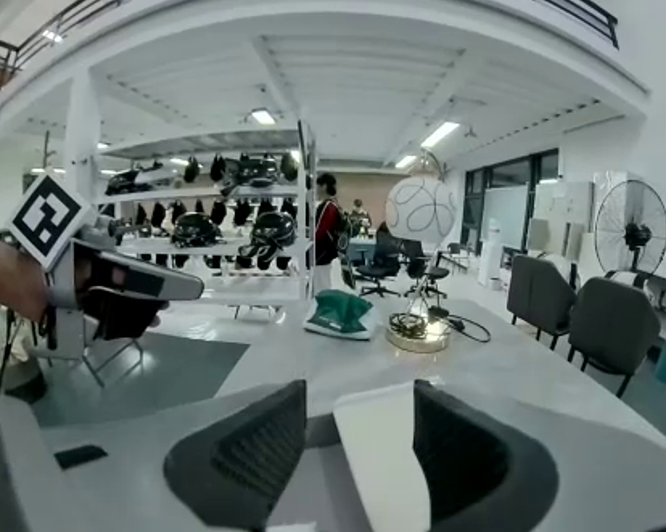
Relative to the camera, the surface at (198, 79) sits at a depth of 229 centimetres.
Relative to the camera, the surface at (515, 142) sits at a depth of 322 centimetres.
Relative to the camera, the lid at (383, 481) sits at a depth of 16 centimetres.
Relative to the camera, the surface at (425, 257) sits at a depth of 346 centimetres.
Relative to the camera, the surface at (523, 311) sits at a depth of 117 centimetres.
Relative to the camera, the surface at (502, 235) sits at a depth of 405 centimetres.
